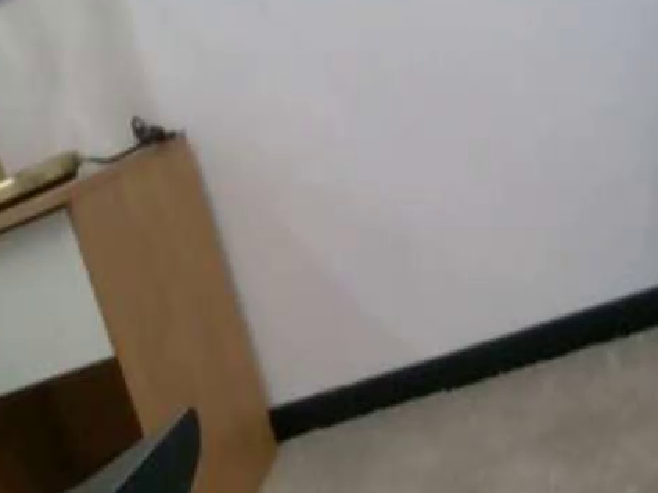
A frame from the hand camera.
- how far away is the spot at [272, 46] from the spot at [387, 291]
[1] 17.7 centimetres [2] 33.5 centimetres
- 2
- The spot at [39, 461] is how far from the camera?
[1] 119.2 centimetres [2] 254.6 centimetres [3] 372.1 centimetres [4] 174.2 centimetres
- 1
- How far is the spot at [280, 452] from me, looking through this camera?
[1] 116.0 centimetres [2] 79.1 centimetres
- 1
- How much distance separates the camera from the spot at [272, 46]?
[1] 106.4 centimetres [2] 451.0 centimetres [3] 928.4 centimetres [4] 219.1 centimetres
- 1
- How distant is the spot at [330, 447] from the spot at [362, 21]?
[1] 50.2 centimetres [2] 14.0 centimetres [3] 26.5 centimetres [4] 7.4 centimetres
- 1
